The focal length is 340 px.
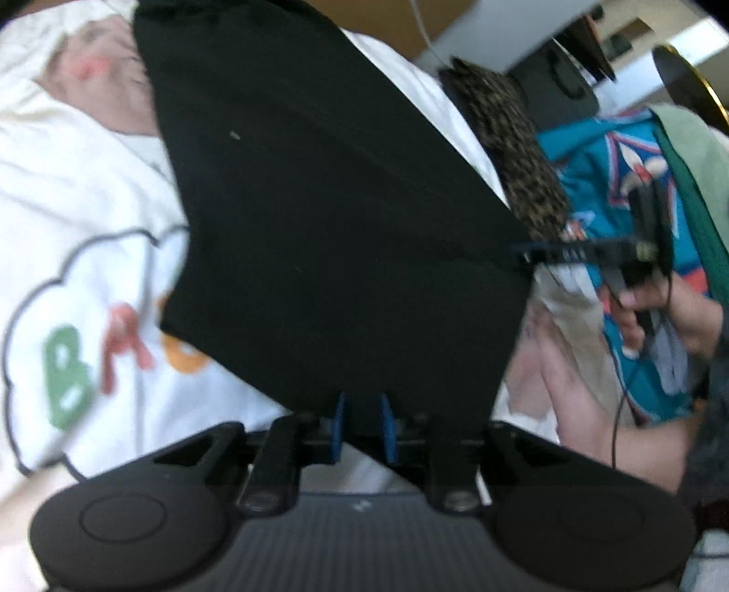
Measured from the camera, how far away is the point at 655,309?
9.46 inches

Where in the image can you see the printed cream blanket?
(66, 190)

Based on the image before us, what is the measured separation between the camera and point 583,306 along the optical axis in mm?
412

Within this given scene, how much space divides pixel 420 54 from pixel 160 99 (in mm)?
508

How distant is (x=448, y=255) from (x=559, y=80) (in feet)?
2.663

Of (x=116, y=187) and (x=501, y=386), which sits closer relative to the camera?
(x=116, y=187)

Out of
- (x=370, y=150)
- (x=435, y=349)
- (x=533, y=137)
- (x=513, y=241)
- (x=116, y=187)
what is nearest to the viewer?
(x=116, y=187)

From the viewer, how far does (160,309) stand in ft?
0.474

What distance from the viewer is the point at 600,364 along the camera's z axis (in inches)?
15.55

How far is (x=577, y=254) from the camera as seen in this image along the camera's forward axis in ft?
0.863

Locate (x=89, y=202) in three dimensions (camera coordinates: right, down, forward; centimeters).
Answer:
(-15.4, -5.6, 13.7)

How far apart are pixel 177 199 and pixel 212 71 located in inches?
5.54

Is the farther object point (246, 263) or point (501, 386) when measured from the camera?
point (501, 386)

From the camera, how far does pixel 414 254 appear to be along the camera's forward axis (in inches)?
10.19

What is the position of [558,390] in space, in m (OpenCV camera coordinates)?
(0.209, 0.099, 0.309)

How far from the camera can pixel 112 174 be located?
15.1cm

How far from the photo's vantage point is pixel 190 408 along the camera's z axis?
13.5cm

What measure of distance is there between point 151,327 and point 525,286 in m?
0.325
